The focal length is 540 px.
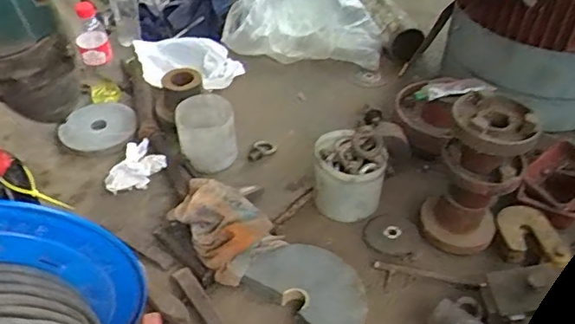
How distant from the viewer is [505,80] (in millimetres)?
1010

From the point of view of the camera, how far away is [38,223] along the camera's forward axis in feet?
1.503

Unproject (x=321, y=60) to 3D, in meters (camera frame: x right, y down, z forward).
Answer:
(0.078, -0.232, 1.238)

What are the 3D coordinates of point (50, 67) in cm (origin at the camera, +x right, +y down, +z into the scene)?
(-14.5, -5.8, 33.1)

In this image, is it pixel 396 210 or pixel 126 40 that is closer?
pixel 396 210

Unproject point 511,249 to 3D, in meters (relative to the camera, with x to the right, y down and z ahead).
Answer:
(0.340, 0.133, 0.823)

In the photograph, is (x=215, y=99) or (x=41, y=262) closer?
(x=41, y=262)

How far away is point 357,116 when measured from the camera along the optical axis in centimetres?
106.8

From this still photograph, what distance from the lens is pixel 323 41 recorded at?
124.5 cm

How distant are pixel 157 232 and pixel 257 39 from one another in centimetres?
52.5

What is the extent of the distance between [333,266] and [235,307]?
5.90 inches

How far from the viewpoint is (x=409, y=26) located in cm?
120.2

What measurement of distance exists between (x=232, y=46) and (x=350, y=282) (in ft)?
2.123

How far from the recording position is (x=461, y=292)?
30.92 inches

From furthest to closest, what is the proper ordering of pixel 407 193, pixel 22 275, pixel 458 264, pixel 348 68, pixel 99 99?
pixel 348 68, pixel 99 99, pixel 407 193, pixel 458 264, pixel 22 275

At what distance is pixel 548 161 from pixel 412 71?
427 millimetres

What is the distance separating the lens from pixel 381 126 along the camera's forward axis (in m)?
0.950

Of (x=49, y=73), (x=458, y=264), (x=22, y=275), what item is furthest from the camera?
(x=458, y=264)

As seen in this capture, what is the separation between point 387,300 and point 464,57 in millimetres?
545

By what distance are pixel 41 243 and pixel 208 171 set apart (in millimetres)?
469

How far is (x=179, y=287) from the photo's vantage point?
30.31 inches

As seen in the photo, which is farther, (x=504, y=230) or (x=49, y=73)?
(x=504, y=230)

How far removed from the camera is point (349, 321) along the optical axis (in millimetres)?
726
